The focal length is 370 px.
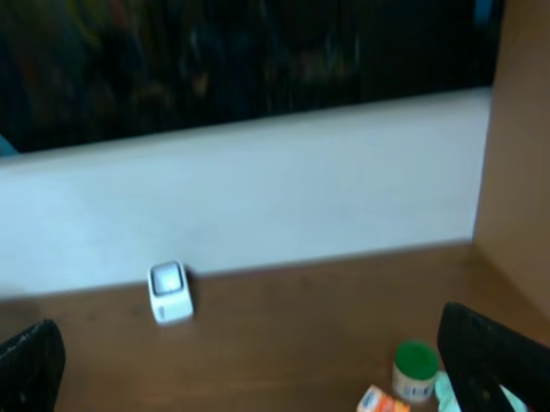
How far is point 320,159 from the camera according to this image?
33.65 inches

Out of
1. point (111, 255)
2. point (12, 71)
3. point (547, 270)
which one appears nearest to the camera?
point (12, 71)

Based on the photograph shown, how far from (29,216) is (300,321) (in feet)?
2.265

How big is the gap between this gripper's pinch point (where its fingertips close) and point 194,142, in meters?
0.747

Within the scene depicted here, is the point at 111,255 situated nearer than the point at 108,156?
No

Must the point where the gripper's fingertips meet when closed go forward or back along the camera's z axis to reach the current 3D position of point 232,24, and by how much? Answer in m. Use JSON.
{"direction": "forward", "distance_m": 0.641}

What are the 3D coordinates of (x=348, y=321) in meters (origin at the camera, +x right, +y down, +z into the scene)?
(0.161, 0.254, 0.836)

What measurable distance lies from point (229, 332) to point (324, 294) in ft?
0.805

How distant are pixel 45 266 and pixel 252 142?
63.3 cm

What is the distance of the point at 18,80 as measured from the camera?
0.733 m

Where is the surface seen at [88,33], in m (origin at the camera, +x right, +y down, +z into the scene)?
(-0.374, -0.347, 0.711)

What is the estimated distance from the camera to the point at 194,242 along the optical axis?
92.9 centimetres

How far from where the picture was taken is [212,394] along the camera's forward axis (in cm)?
70.0

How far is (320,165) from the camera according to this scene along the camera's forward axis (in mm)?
861

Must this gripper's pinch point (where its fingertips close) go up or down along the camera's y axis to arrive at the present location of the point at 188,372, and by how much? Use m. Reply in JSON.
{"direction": "down", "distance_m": 0.306}

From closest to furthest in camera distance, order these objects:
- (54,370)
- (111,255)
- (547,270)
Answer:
(54,370) < (547,270) < (111,255)

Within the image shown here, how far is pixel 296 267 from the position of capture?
1000mm

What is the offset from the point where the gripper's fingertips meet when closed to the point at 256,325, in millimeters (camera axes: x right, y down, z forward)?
(-35, 235, 743)

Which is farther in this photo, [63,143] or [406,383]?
[63,143]

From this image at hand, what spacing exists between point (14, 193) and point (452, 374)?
974 millimetres

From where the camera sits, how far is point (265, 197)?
2.911ft

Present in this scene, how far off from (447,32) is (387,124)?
21.0 centimetres

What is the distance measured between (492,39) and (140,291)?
996mm

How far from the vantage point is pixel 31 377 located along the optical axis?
7.7cm

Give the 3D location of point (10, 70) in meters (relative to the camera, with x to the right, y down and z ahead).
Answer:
(-0.550, -0.284, 0.723)

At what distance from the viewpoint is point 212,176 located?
0.846 metres
